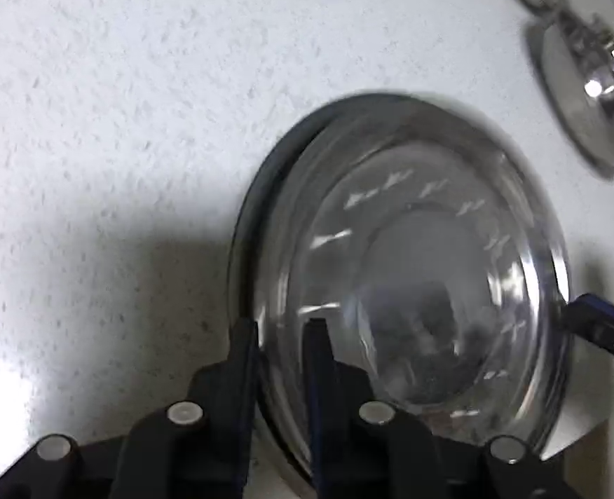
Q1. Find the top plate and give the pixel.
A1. (410, 264)

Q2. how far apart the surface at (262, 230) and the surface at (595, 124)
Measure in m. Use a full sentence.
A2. The distance of the surface at (262, 230) from the surface at (595, 124) is about 0.293 m.

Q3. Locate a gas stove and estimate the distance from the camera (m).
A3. The camera can't see the gas stove from here.

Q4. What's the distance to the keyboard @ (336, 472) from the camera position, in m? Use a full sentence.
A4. I can't tell, because I don't see any keyboard.

